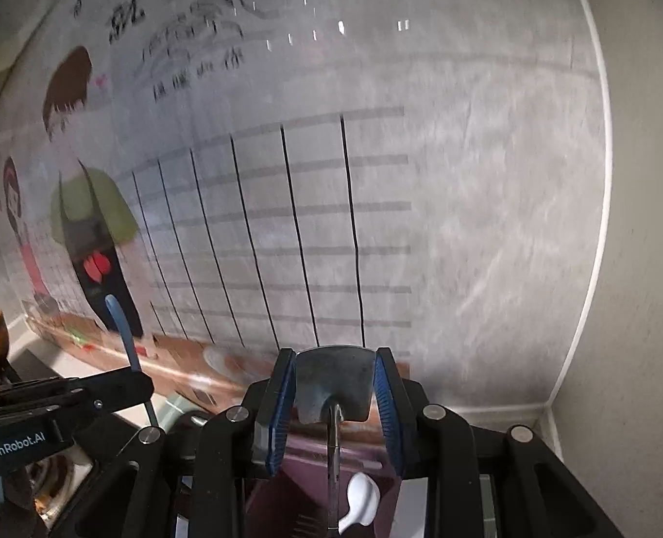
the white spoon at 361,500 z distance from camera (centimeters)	15.4
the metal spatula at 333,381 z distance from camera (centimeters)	11.6
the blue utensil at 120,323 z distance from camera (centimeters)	15.4
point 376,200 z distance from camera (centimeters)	18.8
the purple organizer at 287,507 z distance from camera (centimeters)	18.7
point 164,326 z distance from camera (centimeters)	31.1
